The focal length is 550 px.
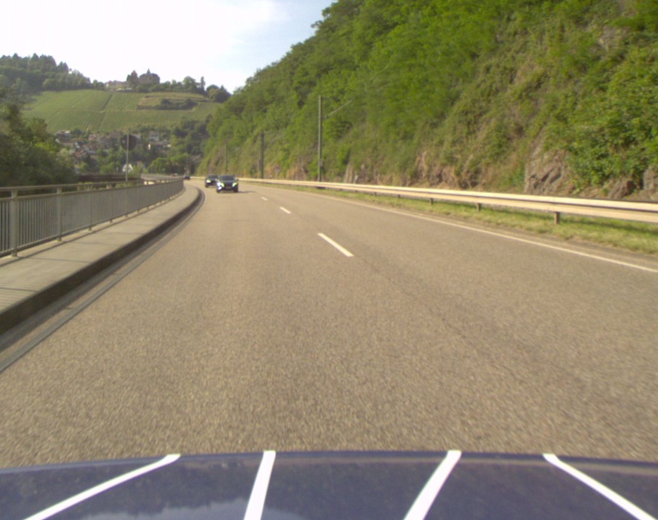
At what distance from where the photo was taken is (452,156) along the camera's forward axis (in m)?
34.8

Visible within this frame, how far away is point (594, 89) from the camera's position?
2493 centimetres

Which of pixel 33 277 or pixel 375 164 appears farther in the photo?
pixel 375 164

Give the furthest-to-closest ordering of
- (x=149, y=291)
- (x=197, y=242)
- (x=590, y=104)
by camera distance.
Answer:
(x=590, y=104), (x=197, y=242), (x=149, y=291)

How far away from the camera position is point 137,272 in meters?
9.57

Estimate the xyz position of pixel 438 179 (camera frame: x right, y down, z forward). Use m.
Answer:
(7.18, -5.60, 37.49)

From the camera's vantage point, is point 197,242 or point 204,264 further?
point 197,242

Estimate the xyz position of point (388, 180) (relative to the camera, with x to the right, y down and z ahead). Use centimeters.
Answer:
(489, -696, 4703)

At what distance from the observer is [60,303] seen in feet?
23.5

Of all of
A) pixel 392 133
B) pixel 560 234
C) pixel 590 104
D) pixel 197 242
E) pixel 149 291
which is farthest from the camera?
pixel 392 133

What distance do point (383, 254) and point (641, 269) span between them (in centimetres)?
431

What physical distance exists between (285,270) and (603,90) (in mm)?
21061

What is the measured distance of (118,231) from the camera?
1419 cm

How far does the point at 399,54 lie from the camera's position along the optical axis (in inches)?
1902

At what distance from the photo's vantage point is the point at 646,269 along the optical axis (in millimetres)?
8979

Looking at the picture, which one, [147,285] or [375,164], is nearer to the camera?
[147,285]

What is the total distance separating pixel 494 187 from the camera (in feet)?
102

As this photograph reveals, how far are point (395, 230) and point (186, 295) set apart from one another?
8.92 meters

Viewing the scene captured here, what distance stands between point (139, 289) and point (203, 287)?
96 cm

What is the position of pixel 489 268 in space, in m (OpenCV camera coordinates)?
(2.61, 0.10, 9.59)

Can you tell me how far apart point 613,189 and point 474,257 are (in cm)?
1376

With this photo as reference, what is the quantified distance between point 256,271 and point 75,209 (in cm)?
545

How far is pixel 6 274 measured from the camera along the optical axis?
8.08 m
